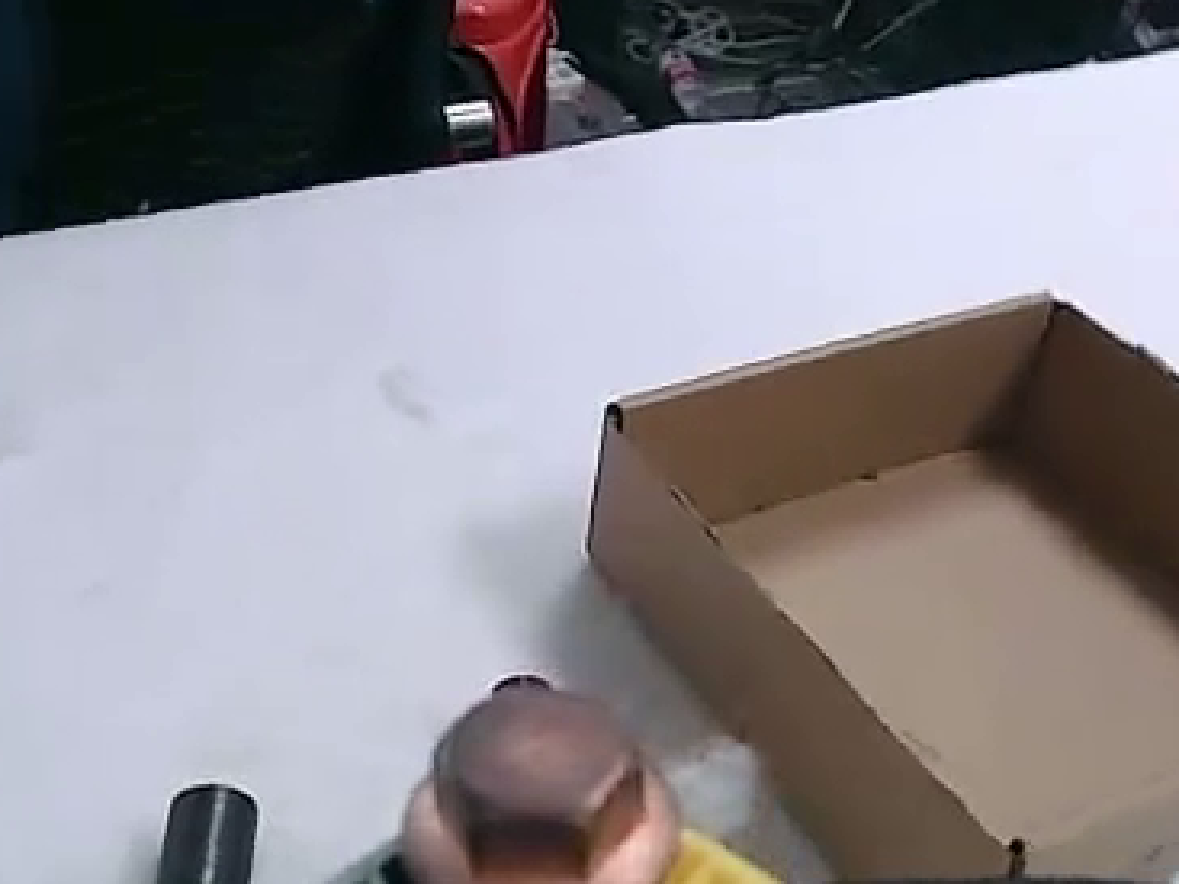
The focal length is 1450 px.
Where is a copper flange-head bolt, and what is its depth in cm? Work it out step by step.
Position in the image: (538, 834)
Endpoints: (435, 764), (665, 873)
Apparent size = sqrt((665 - 435)^2 + (873 - 764)^2) = 255 px
Actual size ≈ 1.9 cm
Distance = focal length * actual size / apparent size = 1450 * 1.9 / 255 = 10.8 cm
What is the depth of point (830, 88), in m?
2.629
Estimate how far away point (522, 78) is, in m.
1.625
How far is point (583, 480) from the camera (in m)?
0.403
